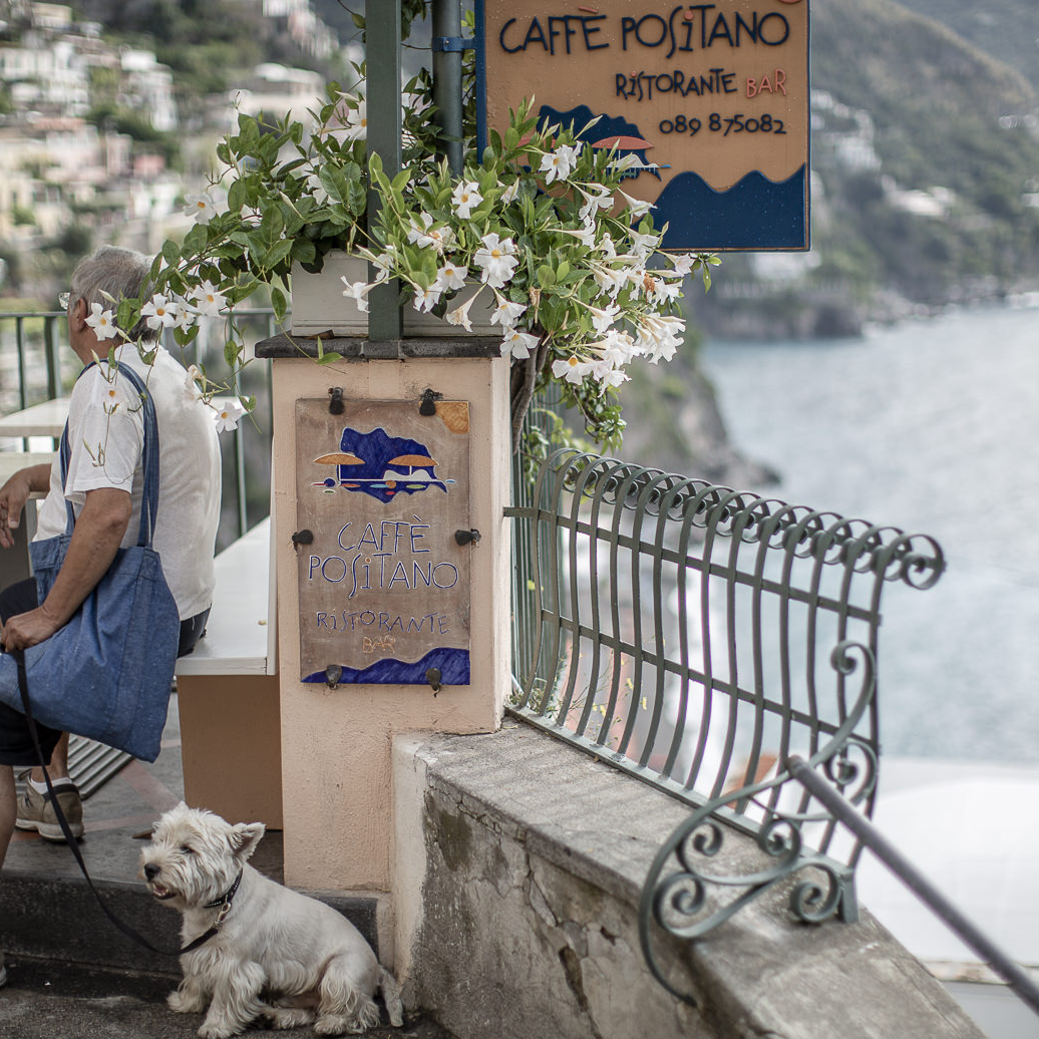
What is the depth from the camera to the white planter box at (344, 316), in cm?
256.1
